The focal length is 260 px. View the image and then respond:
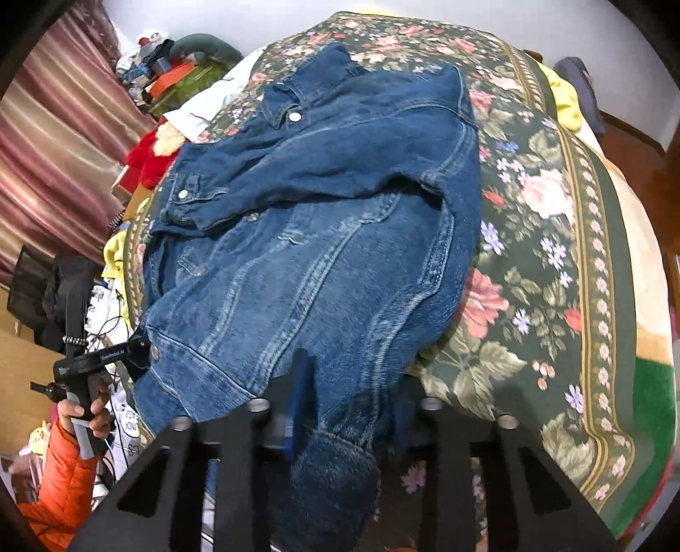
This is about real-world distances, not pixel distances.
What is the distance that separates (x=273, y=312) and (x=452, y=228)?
0.124 meters

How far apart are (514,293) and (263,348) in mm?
160

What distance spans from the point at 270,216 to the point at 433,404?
0.246m

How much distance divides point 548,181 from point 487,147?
78 mm

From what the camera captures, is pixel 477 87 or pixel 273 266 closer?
pixel 273 266

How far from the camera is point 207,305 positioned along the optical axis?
17.0 centimetres

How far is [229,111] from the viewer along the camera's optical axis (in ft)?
1.595

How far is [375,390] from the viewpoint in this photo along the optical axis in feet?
0.339

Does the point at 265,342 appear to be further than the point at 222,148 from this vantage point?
No

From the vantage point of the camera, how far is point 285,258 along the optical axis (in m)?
0.177

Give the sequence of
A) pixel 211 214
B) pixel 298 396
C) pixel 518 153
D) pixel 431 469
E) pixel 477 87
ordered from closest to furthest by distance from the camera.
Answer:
pixel 431 469
pixel 298 396
pixel 518 153
pixel 477 87
pixel 211 214

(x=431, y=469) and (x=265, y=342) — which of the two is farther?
(x=265, y=342)

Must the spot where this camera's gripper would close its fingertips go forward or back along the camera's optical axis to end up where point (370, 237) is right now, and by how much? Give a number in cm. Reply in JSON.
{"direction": "forward", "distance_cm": 4.0}

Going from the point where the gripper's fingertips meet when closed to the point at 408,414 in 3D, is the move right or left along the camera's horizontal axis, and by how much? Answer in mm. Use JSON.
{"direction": "right", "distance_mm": 21}

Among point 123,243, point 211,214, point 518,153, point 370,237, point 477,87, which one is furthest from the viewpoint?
point 123,243

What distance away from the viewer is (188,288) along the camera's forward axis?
19.5 cm

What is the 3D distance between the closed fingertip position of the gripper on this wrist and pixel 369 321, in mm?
23

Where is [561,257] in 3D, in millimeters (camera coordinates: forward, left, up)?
(157, -179, 24)

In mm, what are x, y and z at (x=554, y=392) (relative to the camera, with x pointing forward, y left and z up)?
(106, -124, -62)

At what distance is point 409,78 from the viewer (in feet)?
0.799

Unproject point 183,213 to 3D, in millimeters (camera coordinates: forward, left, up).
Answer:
(339, 245, 112)

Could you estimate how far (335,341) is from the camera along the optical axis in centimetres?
12.6

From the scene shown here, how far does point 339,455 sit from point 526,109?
0.368 metres

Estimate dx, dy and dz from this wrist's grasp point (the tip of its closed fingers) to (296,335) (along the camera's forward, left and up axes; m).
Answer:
(0.003, 0.025, 0.011)

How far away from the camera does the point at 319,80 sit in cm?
31.0

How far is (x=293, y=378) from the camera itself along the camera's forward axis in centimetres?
9.7

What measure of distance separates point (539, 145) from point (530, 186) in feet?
0.208
